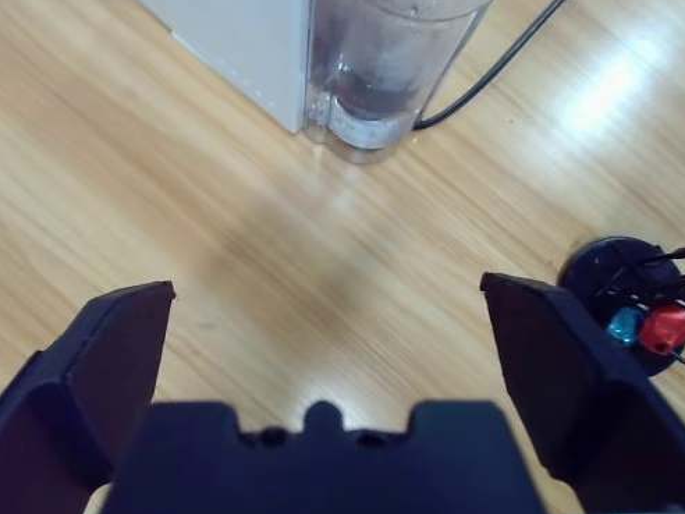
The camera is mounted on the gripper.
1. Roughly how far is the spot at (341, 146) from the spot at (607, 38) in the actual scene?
26.7 cm
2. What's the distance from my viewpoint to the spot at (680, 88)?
39.3 cm
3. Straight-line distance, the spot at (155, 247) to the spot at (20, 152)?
12.3 cm
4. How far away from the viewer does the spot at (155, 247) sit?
30.0 cm
